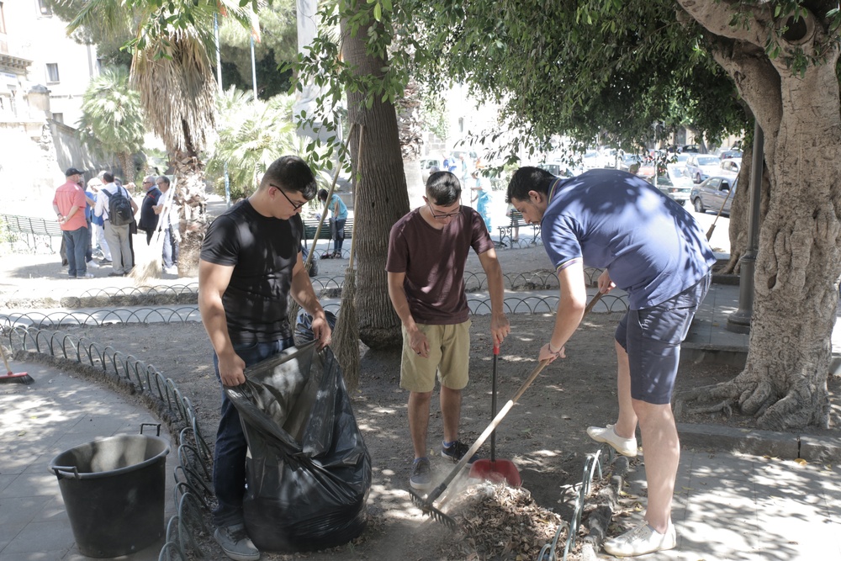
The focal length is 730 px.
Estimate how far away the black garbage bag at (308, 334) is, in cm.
429.3
